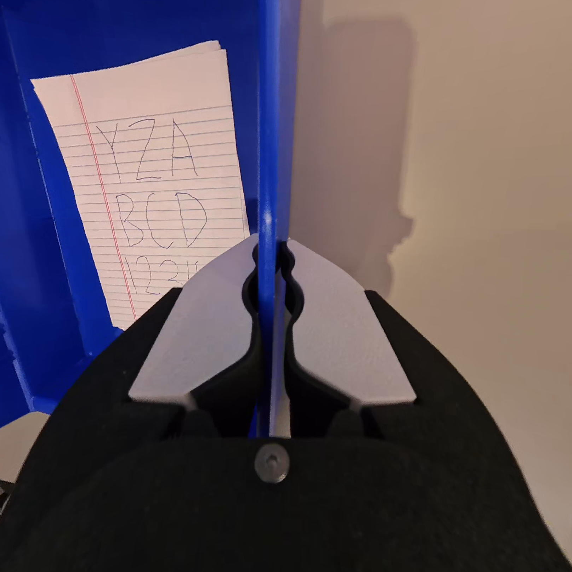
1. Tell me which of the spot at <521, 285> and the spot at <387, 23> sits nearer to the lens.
The spot at <387, 23>
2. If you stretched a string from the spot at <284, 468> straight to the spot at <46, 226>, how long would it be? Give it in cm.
Approximately 24.3cm
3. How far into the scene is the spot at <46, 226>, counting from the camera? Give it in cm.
Approximately 20.1cm
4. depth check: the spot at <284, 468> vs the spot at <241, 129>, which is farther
The spot at <241, 129>
